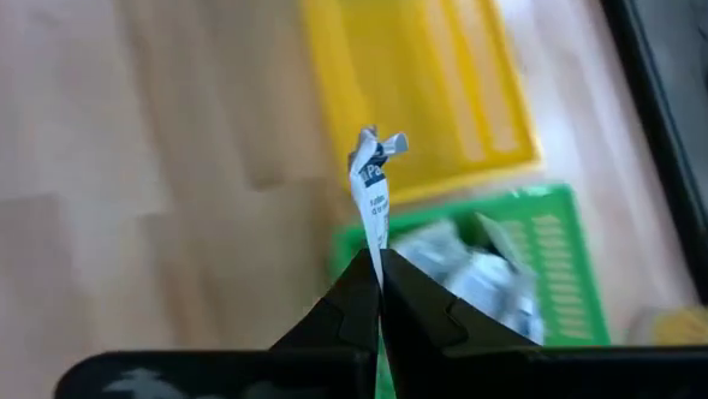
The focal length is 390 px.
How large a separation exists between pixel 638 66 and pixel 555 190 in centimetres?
23.2

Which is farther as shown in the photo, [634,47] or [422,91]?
[634,47]

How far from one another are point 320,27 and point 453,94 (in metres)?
0.099

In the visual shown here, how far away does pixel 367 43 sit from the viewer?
0.260m

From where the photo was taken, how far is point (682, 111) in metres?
0.372

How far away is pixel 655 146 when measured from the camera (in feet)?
1.193

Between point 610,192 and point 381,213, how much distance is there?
0.314 m

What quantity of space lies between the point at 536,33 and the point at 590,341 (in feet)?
0.811

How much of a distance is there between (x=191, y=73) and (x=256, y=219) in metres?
0.088

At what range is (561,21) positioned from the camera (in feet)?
1.136

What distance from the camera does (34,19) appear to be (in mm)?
188

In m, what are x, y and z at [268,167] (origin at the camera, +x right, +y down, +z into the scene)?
(-0.049, -0.018, 0.222)

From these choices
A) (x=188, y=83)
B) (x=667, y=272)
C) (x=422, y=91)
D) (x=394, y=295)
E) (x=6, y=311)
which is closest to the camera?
(x=394, y=295)

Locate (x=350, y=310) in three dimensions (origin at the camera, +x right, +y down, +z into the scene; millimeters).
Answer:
(-1, 20, 70)

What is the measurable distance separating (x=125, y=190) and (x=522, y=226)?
9.24 inches

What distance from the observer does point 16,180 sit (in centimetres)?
17.4

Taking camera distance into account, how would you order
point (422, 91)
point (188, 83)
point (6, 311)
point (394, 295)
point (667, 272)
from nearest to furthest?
point (394, 295), point (6, 311), point (188, 83), point (422, 91), point (667, 272)

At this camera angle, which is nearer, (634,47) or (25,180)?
(25,180)

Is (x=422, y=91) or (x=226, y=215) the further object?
(x=422, y=91)

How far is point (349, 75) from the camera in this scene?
0.822 feet

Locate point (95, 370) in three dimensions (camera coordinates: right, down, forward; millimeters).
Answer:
(-22, 15, 33)

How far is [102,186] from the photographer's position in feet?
0.616

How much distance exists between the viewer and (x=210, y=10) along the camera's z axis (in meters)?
0.225
